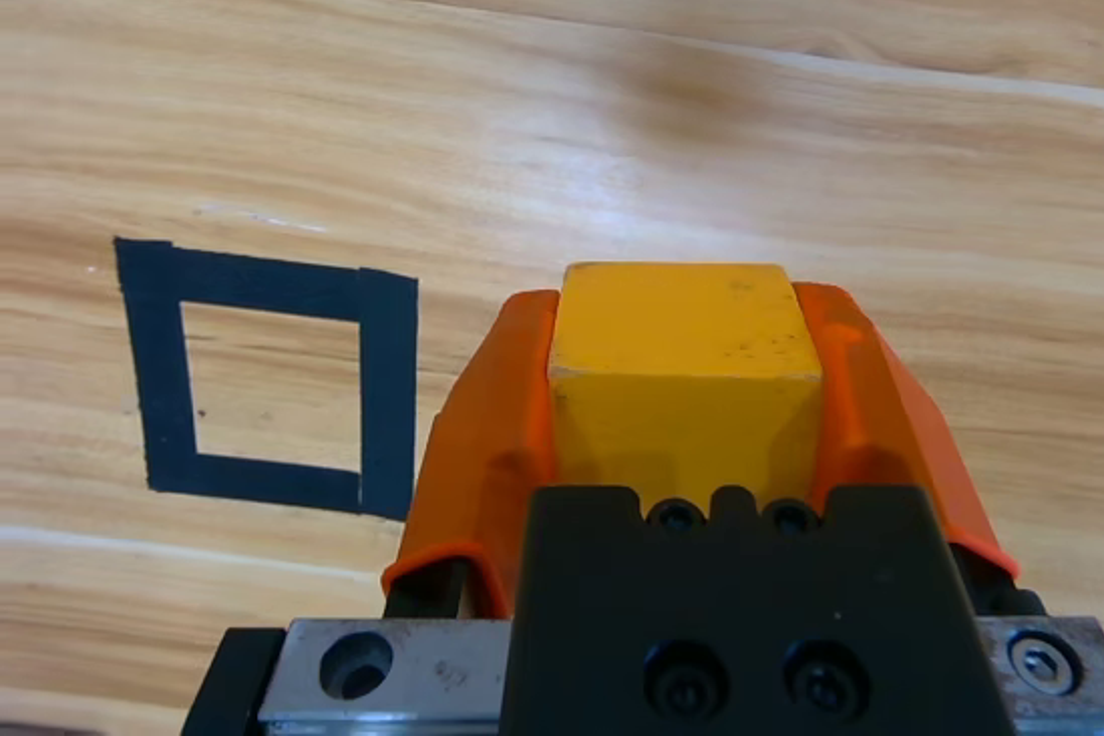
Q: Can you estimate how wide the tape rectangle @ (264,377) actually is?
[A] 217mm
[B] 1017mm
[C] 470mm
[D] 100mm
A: [D] 100mm
